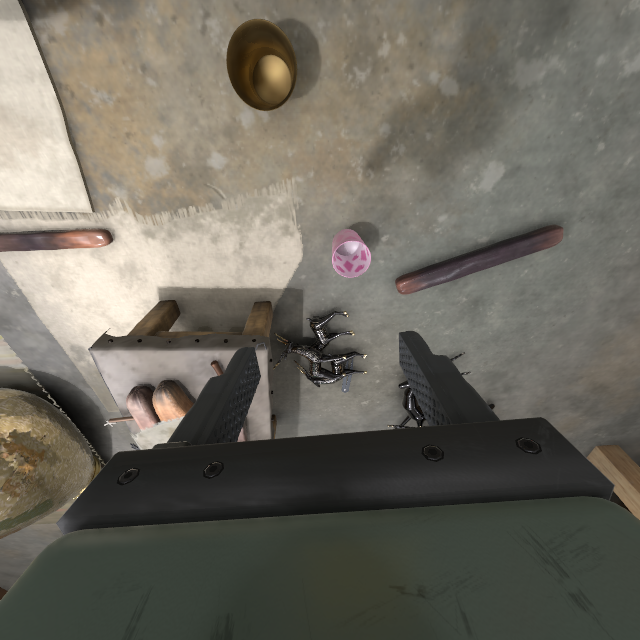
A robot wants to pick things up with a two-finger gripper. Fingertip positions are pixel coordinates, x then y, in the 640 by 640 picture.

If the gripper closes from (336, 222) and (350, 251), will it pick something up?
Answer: Yes

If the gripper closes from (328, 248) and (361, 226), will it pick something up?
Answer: Yes

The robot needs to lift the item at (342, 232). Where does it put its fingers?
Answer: [[326, 251], [364, 225]]

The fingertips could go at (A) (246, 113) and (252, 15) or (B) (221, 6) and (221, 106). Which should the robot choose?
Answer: A

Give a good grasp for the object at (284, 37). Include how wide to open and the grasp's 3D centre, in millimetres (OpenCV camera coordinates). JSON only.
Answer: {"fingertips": [[240, 104], [291, 36]], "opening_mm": 90, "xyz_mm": [-65, -293, 342]}

